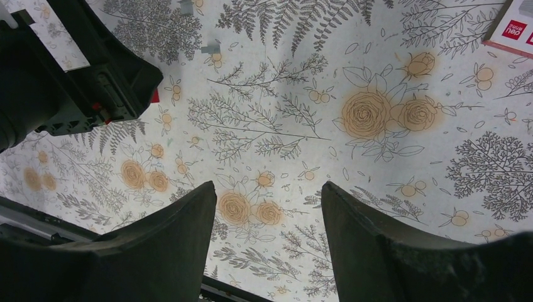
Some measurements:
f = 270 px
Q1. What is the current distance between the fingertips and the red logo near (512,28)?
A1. 19.3 cm

